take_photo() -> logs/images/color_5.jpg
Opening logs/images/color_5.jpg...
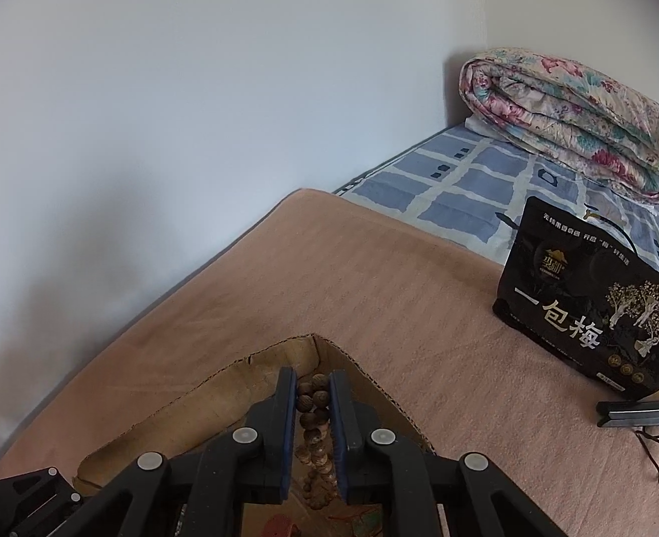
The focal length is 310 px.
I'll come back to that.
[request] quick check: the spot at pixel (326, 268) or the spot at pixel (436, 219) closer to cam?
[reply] spot at pixel (326, 268)
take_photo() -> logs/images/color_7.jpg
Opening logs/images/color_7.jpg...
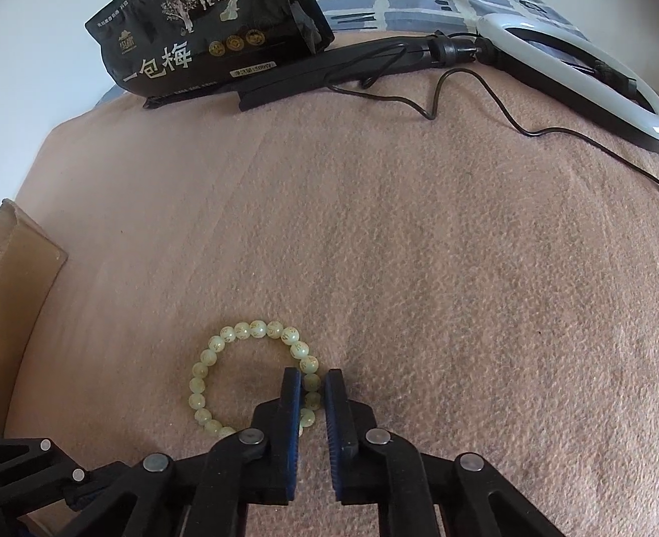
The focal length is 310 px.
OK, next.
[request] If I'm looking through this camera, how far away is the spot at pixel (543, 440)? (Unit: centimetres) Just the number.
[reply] 9
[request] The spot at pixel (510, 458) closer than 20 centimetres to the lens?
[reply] yep
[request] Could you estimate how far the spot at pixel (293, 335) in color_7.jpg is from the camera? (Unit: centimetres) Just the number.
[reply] 13
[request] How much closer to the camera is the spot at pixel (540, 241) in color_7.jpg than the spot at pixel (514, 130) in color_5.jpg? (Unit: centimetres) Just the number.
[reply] 58
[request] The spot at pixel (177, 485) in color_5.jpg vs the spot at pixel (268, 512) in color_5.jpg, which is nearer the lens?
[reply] spot at pixel (177, 485) in color_5.jpg
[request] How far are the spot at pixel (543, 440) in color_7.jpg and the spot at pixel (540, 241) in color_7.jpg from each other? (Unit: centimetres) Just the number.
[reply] 9
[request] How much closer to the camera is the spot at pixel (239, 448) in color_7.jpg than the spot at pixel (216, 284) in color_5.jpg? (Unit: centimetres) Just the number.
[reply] 32
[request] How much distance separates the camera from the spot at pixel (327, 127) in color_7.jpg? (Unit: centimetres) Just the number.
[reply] 19
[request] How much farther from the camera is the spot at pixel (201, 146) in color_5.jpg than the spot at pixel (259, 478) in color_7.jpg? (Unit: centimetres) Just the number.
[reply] 29
